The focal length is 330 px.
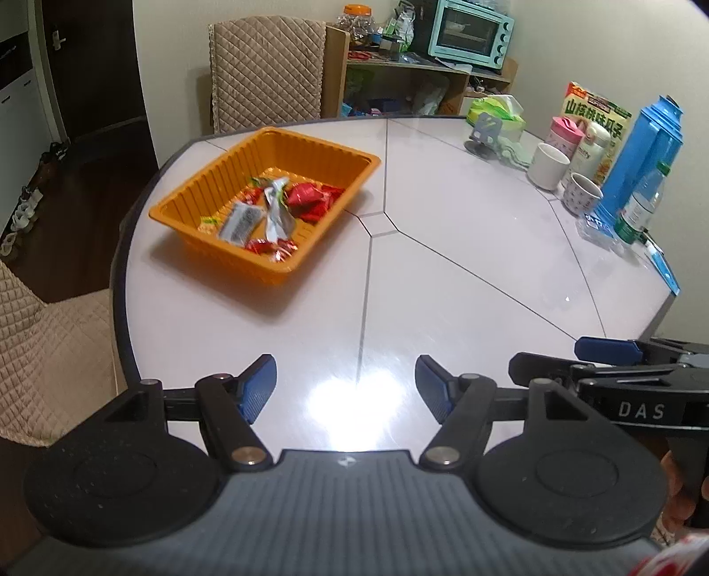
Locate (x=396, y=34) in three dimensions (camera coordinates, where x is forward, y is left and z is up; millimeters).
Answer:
(1157, -222, 1089)

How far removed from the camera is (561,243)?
0.514m

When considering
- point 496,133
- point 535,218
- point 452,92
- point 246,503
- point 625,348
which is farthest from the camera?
point 452,92

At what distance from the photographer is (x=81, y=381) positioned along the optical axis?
547 mm

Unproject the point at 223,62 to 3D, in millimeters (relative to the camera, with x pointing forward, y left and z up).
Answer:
(930, 434, 772)

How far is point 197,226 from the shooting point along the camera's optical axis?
0.425 metres

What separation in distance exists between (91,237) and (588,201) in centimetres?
205.6

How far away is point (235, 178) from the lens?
1.551 ft

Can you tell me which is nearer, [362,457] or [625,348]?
[362,457]

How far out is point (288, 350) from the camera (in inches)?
13.32

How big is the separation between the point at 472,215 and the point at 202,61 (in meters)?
1.262

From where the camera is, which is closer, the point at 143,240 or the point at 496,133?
the point at 143,240

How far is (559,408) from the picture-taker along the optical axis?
74 millimetres

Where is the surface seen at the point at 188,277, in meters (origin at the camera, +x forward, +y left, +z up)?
(0.382, 0.198, 0.003)

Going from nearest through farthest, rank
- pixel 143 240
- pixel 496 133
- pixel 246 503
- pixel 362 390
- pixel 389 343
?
1. pixel 246 503
2. pixel 362 390
3. pixel 389 343
4. pixel 143 240
5. pixel 496 133

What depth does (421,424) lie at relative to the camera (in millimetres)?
299

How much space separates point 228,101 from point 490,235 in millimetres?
1046

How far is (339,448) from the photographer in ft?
0.914

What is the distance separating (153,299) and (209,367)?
12.2cm

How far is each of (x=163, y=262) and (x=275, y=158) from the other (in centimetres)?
26.1

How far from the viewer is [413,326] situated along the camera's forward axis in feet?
1.224

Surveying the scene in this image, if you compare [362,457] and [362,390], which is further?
[362,390]

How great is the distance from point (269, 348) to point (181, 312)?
11.6 cm
